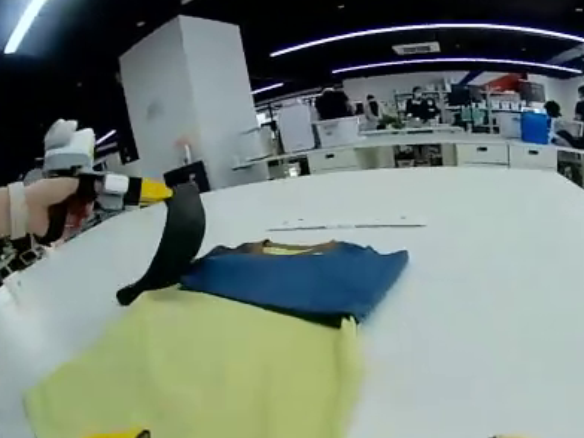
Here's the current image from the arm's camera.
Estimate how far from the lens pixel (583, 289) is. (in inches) Depth: 8.8 in.
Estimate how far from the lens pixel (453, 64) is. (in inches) Depth: 217.5 in.
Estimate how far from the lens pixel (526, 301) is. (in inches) Depth: 9.3 in.
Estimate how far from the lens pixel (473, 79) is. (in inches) Depth: 213.6 in.
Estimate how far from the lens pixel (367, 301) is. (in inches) Depth: 11.3 in.
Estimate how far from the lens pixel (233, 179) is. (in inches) Depth: 122.0 in.
